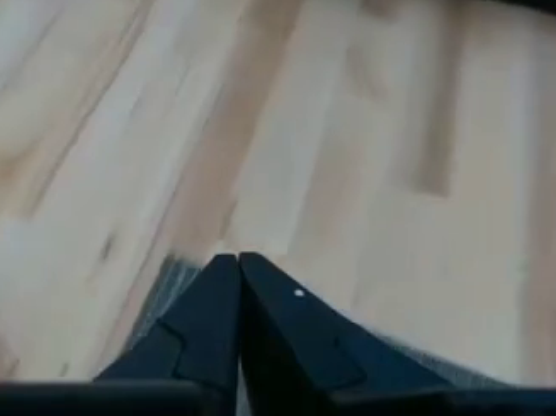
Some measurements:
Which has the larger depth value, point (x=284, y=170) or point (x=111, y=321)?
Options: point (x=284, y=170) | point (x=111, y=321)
point (x=284, y=170)
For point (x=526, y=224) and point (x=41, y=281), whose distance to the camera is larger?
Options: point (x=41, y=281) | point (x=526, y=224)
point (x=526, y=224)
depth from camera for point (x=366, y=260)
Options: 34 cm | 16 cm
34 cm
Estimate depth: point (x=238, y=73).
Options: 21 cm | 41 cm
41 cm
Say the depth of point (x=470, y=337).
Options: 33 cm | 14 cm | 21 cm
33 cm
